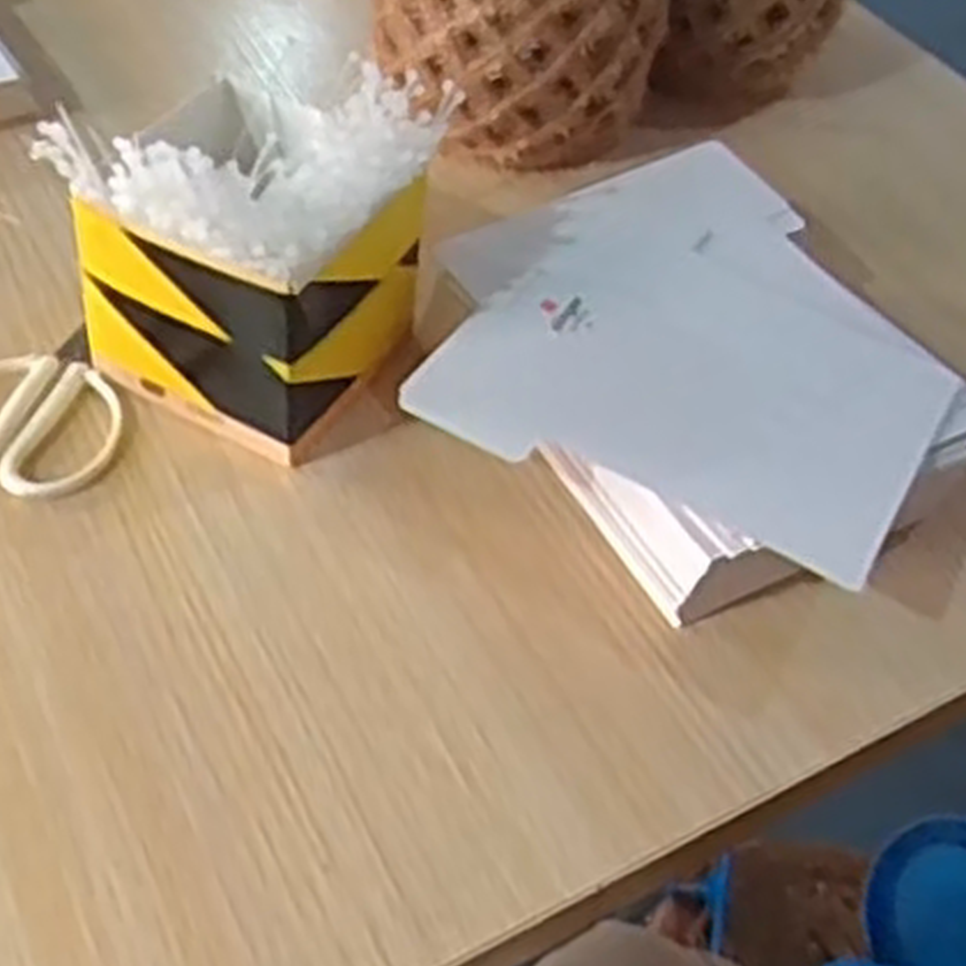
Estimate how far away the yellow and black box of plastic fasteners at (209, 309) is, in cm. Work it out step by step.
Opposite edges: (69, 189), (405, 347)
True span ~ 15.0 cm
Span in the image = sqrt((405 - 69)**2 + (347 - 189)**2) = 371 px
Focal length ~ 1370 px
Distance from the camera = focal length * true span / span in the image = 1370 * 15.0 / 371 = 55.4 cm
